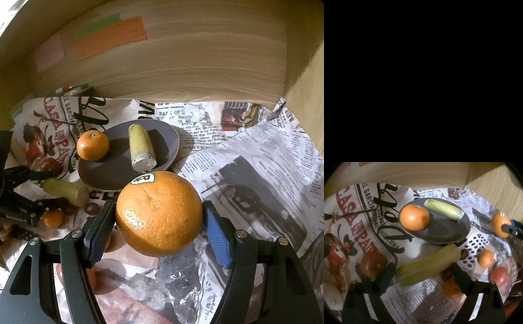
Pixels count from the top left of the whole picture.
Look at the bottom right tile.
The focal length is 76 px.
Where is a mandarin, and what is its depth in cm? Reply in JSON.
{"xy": [414, 217], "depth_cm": 13.1}
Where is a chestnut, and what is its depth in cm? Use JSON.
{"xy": [464, 254], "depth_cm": 13.6}
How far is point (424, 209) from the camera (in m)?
0.144
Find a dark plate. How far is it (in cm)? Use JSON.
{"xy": [443, 231], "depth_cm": 17.0}
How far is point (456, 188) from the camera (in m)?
0.328
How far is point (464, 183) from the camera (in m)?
0.315
